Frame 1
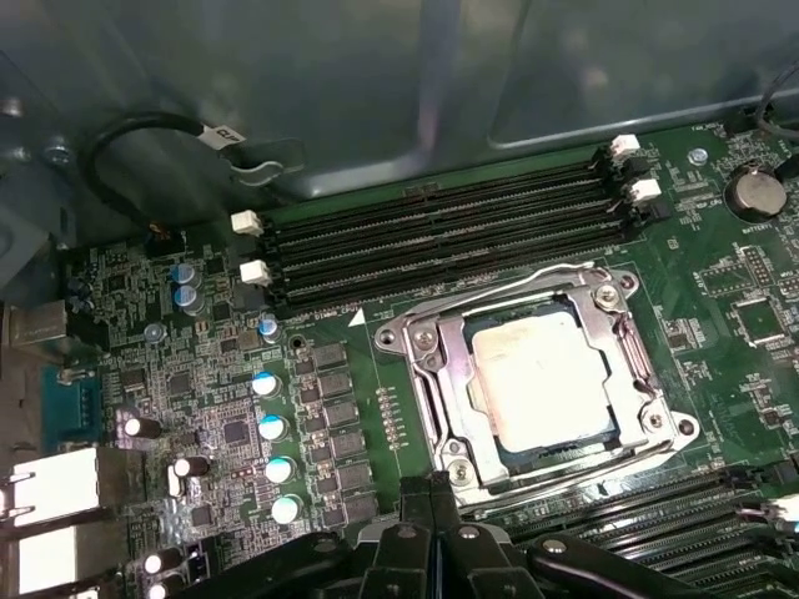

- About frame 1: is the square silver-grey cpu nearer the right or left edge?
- Right
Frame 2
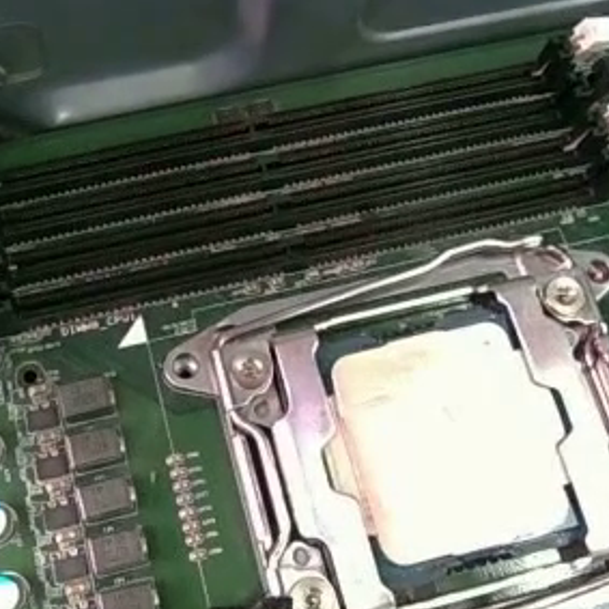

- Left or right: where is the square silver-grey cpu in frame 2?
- Right
